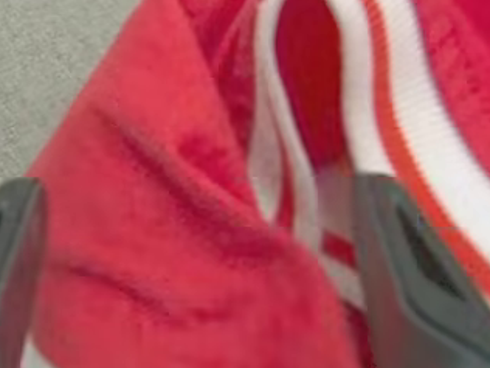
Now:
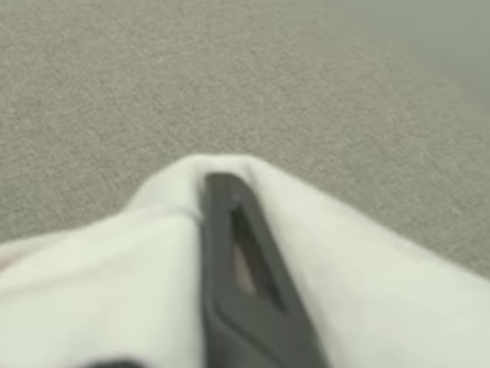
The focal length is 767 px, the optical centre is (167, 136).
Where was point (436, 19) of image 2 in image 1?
out of view
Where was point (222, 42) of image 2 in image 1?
out of view
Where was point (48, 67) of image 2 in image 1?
out of view
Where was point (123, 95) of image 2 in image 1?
out of view
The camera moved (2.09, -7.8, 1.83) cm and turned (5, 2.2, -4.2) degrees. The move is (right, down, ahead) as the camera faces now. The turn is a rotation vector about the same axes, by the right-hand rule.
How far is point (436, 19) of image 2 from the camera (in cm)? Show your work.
Same point in image 1: out of view, so can't triangulate
Depth ~ 72.5 cm
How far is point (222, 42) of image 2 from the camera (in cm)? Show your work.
Same point in image 1: out of view, so can't triangulate
Depth ~ 44.8 cm
